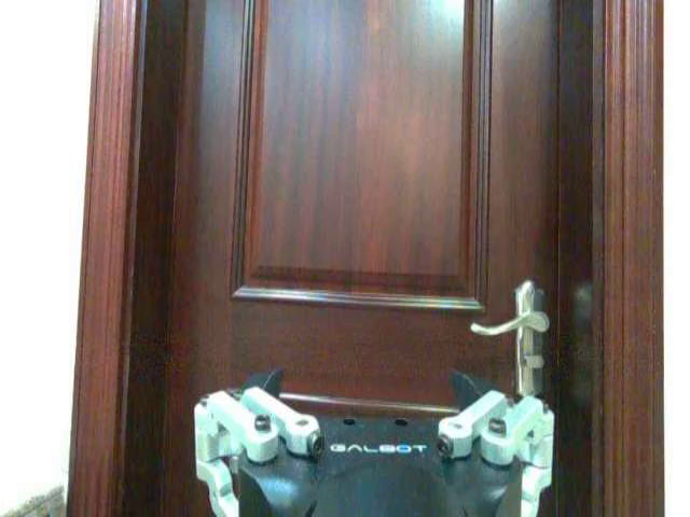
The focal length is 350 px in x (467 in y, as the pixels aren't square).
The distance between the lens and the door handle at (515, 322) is 539 millimeters.
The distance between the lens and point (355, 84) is 627 millimeters.
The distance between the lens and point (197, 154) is 650 millimeters.
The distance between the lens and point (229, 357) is 633 millimeters.
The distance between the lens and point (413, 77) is 615 millimeters.
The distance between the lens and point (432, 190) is 607 millimeters.
